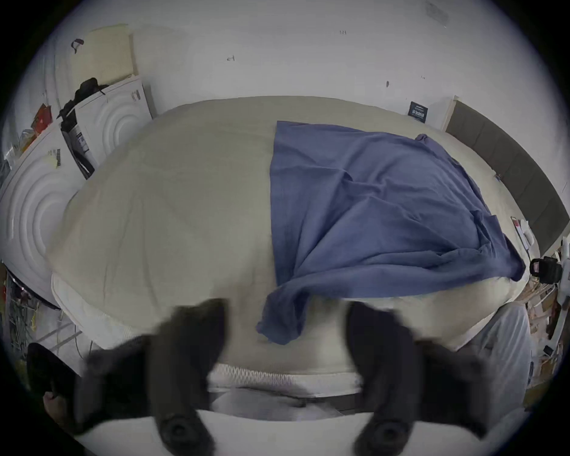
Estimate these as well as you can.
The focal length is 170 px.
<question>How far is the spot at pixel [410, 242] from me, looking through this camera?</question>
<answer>I'd say 7.4 in.</answer>
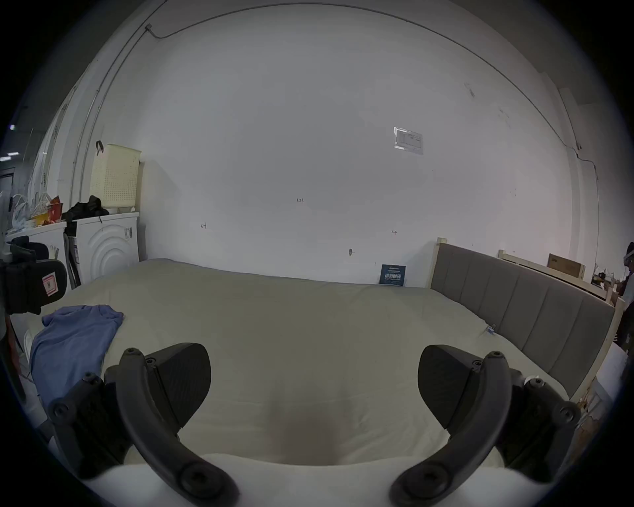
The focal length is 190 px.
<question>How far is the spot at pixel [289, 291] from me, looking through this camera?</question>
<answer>I'd say 35.4 in.</answer>
